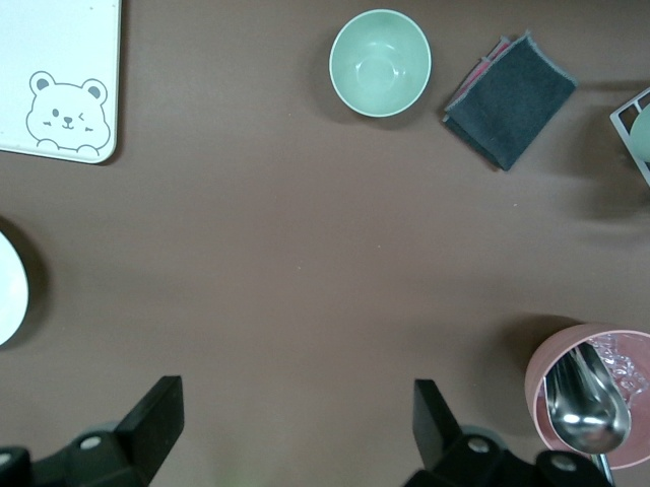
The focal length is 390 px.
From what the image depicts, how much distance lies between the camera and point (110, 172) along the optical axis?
547mm

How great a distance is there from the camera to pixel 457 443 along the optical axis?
0.350 feet

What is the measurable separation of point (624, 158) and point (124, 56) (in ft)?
2.244

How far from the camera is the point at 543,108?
50.6cm

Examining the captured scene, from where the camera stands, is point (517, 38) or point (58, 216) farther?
point (58, 216)

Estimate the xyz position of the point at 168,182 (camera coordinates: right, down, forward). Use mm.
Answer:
(-223, -88, 548)

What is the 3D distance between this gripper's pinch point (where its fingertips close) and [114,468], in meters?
0.080

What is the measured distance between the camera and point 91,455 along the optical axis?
0.100 m

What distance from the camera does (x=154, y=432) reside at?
125mm

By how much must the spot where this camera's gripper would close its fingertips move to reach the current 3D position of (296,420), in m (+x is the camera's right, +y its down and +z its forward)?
(-0.038, 0.215, 0.449)

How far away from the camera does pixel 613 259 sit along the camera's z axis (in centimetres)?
55.3

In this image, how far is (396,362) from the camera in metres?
0.590

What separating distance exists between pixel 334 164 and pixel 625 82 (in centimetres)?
39.3

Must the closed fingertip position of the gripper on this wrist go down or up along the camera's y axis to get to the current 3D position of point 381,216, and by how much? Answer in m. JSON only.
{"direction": "up", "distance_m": 0.100}

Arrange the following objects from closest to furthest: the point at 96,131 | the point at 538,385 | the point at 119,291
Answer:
the point at 538,385
the point at 96,131
the point at 119,291

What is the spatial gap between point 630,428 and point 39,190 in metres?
0.872

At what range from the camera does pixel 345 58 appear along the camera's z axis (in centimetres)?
48.5

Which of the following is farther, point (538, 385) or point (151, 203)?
point (151, 203)

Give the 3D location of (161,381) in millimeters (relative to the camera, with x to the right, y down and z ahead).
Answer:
(-61, 50, 143)

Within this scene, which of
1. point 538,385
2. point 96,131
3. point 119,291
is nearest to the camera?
point 538,385

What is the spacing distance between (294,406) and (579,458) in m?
0.561

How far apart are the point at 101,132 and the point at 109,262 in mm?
184

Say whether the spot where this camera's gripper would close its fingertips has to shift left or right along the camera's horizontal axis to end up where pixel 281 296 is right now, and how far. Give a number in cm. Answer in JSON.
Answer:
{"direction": "left", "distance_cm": 5.6}

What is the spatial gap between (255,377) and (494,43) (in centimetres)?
57.6

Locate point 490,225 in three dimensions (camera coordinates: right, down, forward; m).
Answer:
(0.227, -0.027, 0.548)

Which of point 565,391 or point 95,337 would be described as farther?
point 95,337

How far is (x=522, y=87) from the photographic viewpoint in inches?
19.65
